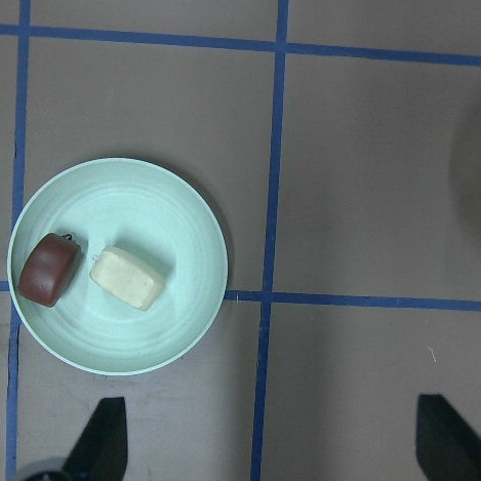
How about the cream bun, does it exceed 9 cm across?
Options: No | Yes
=> No
Quick question, how long is the cream bun?
Options: 3 cm | 6 cm
=> 6 cm
i need the depth for the cream bun
Options: 42 cm | 22 cm | 78 cm
=> 42 cm
